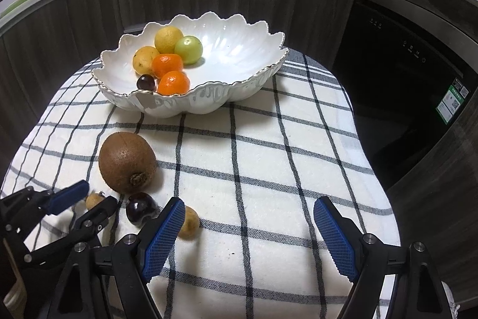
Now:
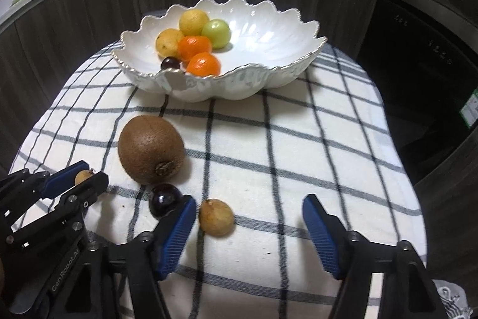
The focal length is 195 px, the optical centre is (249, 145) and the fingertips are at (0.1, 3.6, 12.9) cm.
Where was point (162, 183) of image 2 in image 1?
[137, 192]
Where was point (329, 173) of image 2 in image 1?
[291, 178]
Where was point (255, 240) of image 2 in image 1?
[219, 242]
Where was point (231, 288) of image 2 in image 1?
[199, 285]
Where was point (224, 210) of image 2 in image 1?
[191, 215]
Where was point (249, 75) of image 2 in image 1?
[209, 92]
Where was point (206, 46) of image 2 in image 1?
[177, 63]
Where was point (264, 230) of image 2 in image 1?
[229, 232]
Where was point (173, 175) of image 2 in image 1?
[146, 185]
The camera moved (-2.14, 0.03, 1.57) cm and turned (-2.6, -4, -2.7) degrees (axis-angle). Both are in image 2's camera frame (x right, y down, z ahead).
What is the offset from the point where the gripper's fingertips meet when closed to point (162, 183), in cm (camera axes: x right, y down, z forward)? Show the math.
Same point in image 1: (137, 192)
Lens distortion: too large to triangulate
Depth ≈ 13.9 cm
Right of the camera ≈ -6.8 cm
Down from the camera ≈ 3.0 cm
Offset = (right, down, depth) - fingertips = (-6.8, 3.0, 13.9) - (0.1, 3.6, 12.9) = (-6.9, -0.6, 1.0) cm
Between the fingers? no
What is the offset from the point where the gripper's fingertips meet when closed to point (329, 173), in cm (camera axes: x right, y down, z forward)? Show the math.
Same point in image 1: (291, 178)
Lens distortion: too large to triangulate
Depth ≈ 17.1 cm
Right of the camera ≈ 7.5 cm
Down from the camera ≈ 2.6 cm
Offset = (right, down, depth) - fingertips = (7.5, 2.6, 17.1) - (0.1, 3.6, 12.9) = (7.4, -1.0, 4.2) cm
Between the fingers? no
